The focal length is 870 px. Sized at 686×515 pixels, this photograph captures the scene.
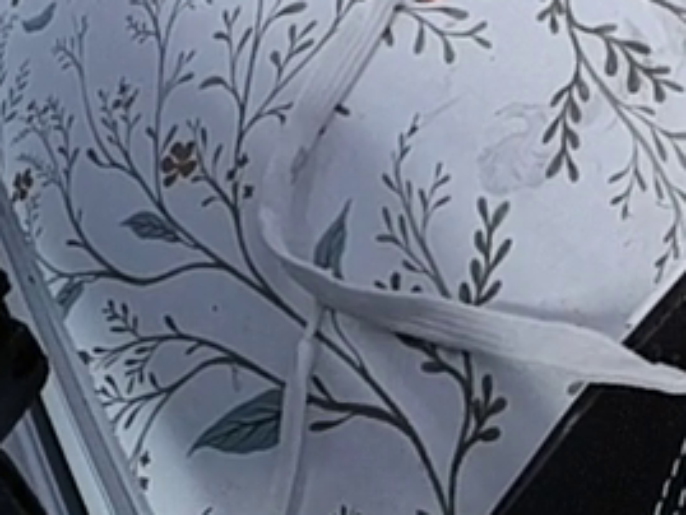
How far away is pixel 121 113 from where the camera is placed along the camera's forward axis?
296 mm

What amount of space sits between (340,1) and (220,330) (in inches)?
3.95

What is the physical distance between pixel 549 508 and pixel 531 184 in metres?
0.078

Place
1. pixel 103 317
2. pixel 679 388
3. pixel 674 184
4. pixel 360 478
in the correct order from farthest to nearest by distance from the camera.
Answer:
pixel 103 317 → pixel 360 478 → pixel 674 184 → pixel 679 388

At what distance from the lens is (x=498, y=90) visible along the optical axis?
203 mm

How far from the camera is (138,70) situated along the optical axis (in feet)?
0.978

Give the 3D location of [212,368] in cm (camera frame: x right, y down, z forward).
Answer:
(-3.4, 2.9, 22.7)

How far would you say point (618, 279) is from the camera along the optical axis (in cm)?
16.9

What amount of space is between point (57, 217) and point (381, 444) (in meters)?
0.164

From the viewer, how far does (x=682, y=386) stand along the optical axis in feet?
0.388

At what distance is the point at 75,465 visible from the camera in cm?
24.7

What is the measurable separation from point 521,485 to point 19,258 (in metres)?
0.226

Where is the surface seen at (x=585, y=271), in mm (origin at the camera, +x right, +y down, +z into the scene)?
(50, 3, 174)

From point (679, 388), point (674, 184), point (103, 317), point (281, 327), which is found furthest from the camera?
point (103, 317)

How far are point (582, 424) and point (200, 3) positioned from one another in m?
0.211

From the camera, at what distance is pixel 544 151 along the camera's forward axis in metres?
0.189

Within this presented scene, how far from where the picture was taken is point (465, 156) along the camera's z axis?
202 mm

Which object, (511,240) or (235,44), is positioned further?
(235,44)

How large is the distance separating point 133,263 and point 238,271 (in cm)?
4.6

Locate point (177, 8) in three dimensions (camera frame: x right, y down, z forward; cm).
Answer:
(-5.7, -8.9, 29.7)

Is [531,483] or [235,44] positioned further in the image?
[235,44]

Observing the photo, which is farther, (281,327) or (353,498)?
(281,327)

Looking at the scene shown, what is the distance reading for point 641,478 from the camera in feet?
0.408
